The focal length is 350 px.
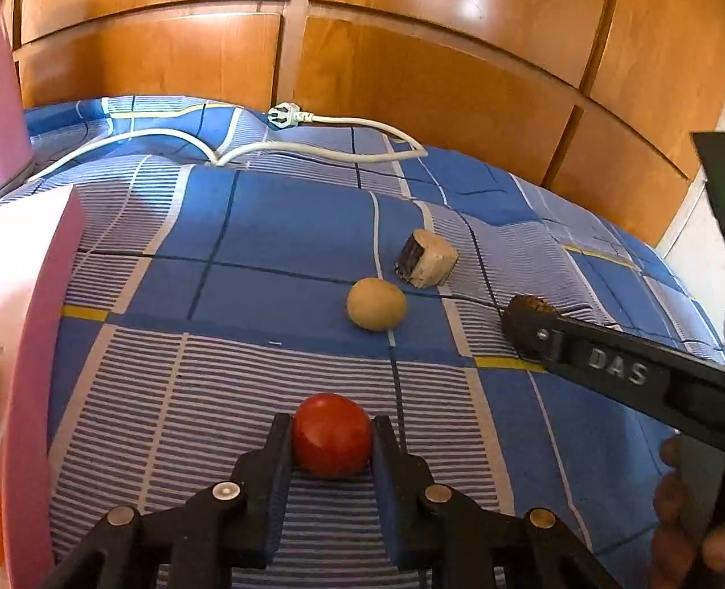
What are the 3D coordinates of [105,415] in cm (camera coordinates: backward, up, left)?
(-9.9, -4.3, 9.5)

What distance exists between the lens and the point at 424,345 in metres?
0.17

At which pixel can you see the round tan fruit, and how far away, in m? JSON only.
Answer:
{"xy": [377, 304], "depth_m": 0.160}

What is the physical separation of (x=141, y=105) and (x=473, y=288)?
0.40 metres

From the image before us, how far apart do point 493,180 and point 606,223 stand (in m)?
0.25

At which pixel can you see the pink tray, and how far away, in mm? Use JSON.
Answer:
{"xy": [40, 336], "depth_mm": 92}

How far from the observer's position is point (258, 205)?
8.51 inches

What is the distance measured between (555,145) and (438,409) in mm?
463

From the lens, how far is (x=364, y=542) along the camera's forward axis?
0.09 m

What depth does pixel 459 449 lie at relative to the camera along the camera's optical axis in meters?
0.13

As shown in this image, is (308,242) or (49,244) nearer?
(49,244)

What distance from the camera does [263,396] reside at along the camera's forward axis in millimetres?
127

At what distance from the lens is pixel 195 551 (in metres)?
0.05

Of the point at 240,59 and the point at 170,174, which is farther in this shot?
the point at 240,59

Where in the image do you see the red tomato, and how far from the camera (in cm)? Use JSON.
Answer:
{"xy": [331, 433], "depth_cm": 10.3}

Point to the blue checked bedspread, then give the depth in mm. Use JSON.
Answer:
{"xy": [299, 228], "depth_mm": 215}

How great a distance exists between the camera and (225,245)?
190mm

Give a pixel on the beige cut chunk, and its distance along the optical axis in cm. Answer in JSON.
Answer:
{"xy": [427, 258], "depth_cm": 19.5}

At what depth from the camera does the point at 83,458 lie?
0.272 ft

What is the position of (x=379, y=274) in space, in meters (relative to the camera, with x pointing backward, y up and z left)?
(-0.206, 0.012, -0.010)

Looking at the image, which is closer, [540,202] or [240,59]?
[240,59]

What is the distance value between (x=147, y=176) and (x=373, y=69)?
0.28 meters
